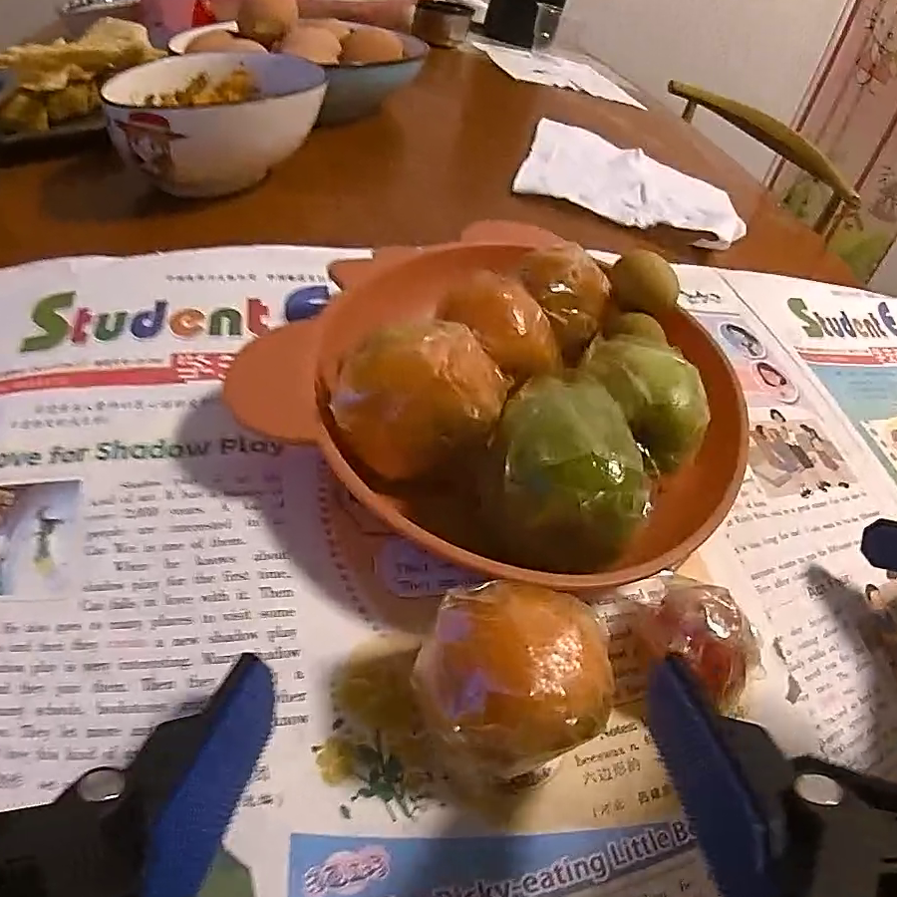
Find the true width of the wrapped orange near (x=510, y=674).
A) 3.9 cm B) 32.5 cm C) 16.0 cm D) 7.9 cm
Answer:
A
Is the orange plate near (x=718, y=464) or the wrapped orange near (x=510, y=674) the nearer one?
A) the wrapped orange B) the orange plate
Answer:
A
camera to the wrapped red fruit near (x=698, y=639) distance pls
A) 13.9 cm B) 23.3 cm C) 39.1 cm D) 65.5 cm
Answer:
A
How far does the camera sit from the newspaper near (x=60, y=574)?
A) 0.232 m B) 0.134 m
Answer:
B
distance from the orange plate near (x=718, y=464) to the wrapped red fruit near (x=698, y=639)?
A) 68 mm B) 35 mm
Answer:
A
